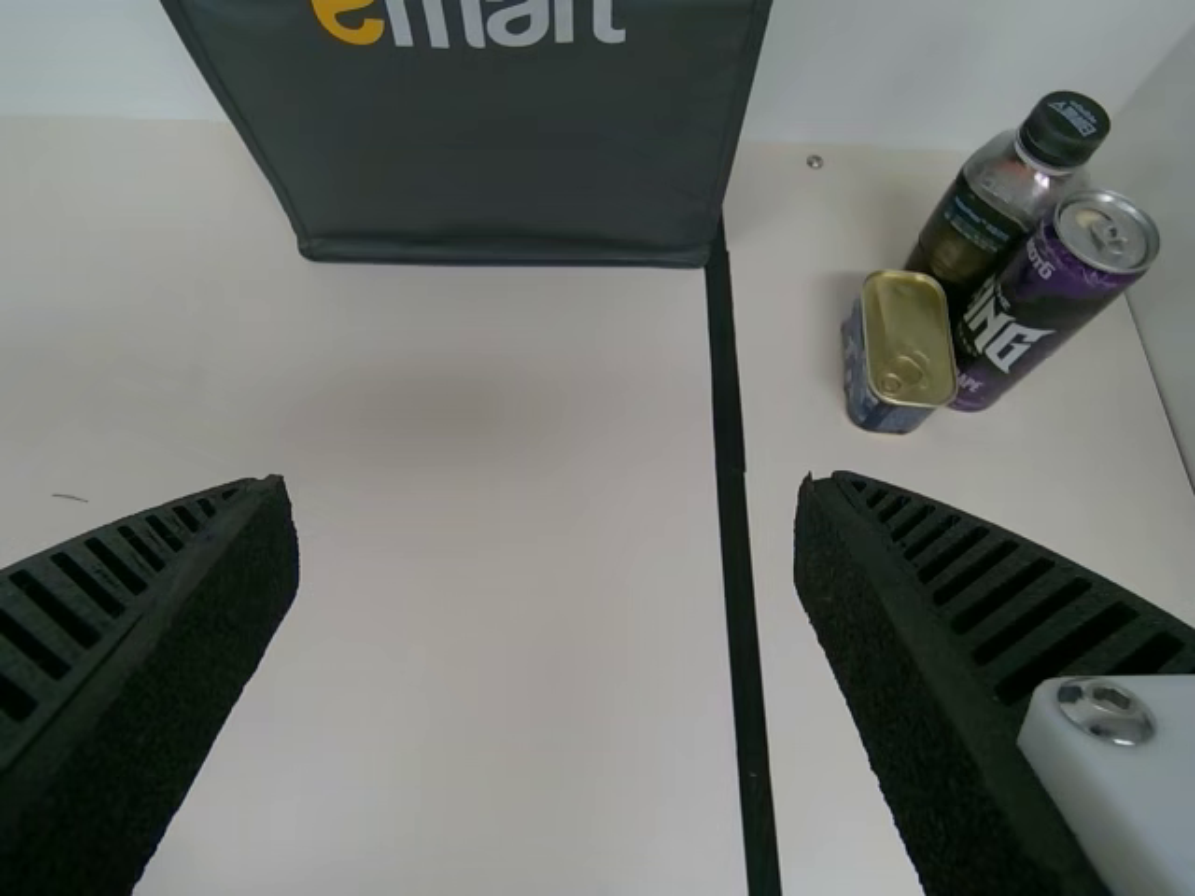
The direct distance between the bag @ (424, 131) and the bottle cap @ (1068, 126) works out to 0.349 meters.
The estimated depth of the bottle cap from the camera is 0.384 meters.
The span of the bottle cap from edge to edge is 0.038 meters.
The real-world width of the can @ (1089, 251) is close to 0.052 meters.
